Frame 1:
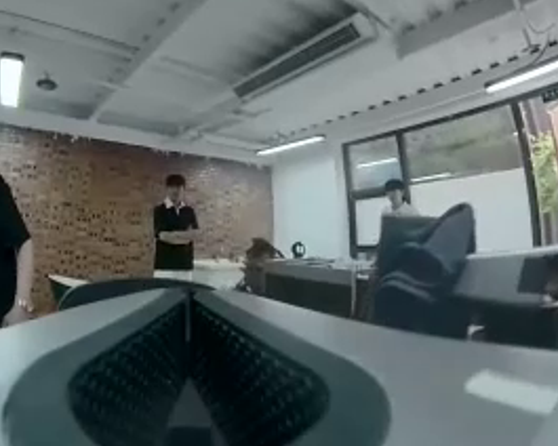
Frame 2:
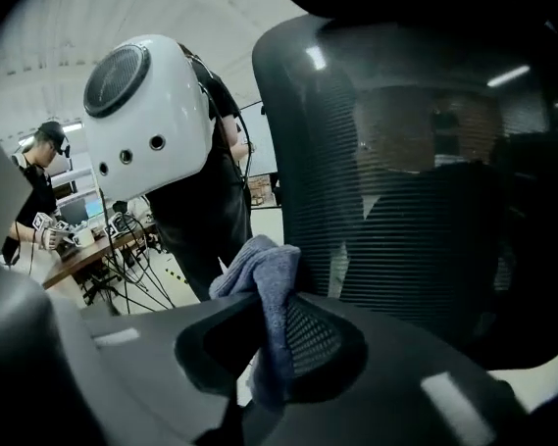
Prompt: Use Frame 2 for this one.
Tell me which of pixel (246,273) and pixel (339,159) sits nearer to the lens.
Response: Pixel (246,273).

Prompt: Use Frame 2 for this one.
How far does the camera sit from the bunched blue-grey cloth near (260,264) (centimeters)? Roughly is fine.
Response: 10 cm.

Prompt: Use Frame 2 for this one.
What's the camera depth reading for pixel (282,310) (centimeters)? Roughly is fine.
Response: 10 cm.

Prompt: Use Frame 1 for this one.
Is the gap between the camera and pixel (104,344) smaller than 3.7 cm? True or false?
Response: False.

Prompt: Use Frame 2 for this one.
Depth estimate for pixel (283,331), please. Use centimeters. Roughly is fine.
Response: 10 cm.

